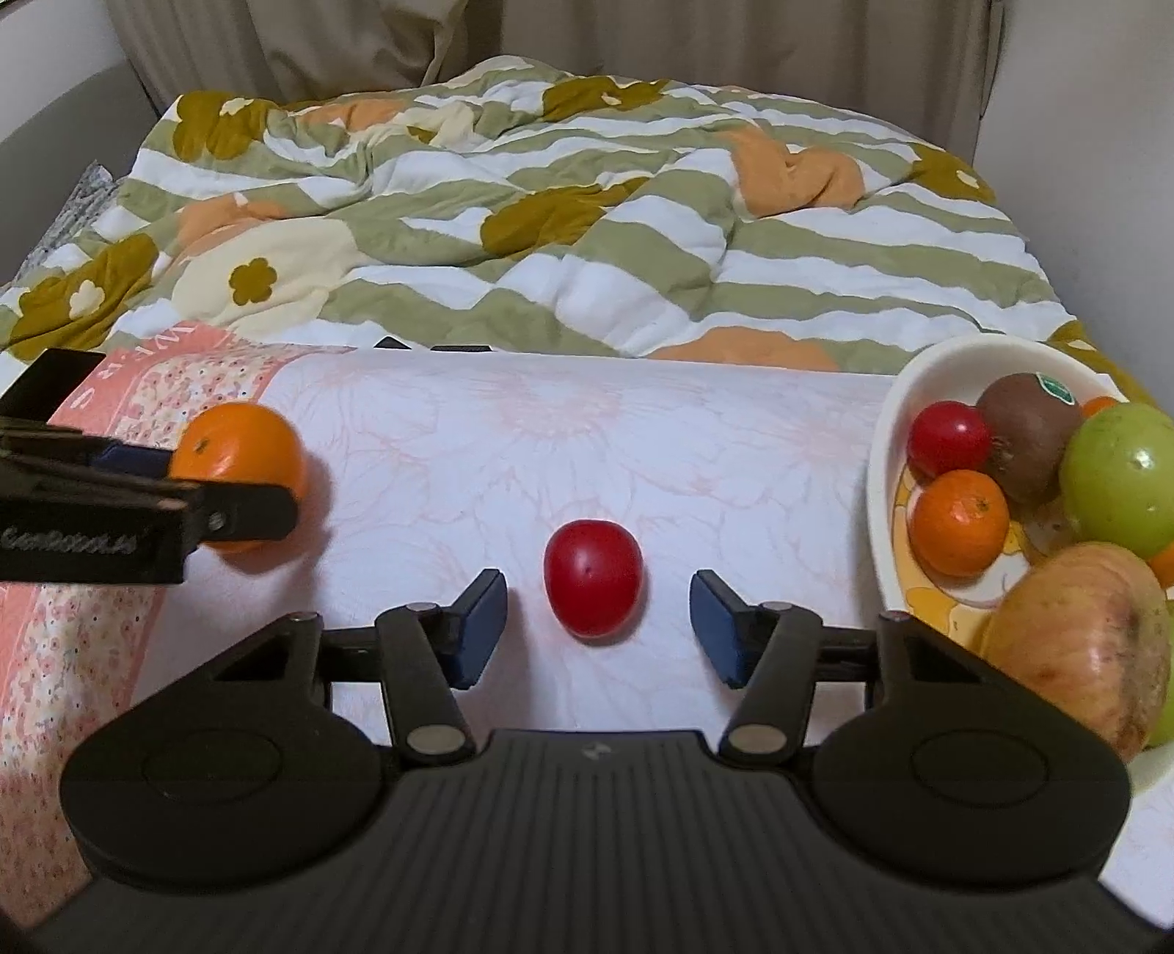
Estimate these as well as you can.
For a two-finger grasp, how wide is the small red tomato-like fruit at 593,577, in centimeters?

2.9 centimeters.

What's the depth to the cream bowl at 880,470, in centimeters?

15.3 centimeters.

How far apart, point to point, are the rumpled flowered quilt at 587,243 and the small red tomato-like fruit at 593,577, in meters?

0.416 meters.

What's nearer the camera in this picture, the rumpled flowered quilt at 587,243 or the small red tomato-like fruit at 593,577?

The small red tomato-like fruit.

